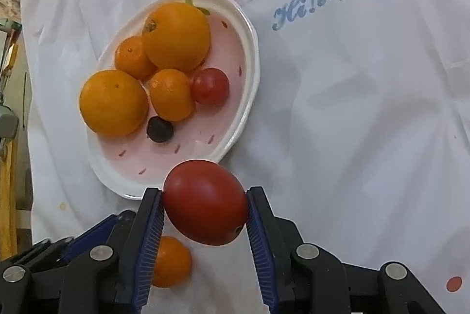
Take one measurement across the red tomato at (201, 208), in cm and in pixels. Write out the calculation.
Physical span ≈ 3.3 cm
Opposite edges: (187, 238), (222, 167)
Apparent span = √((222 - 187)² + (238 - 167)²) = 79 px
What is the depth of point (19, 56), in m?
2.012
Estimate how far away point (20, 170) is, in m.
1.495
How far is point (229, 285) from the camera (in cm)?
19.3
